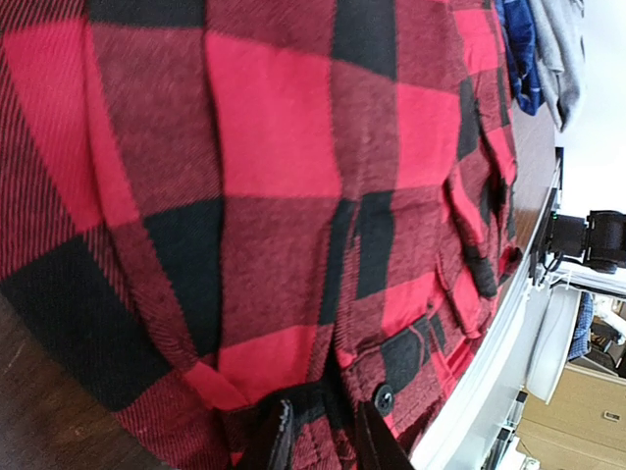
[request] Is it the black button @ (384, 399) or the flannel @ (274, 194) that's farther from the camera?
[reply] the black button
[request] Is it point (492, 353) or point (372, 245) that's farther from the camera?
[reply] point (492, 353)
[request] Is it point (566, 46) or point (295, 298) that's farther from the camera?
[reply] point (566, 46)
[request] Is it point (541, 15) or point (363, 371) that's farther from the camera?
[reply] point (541, 15)
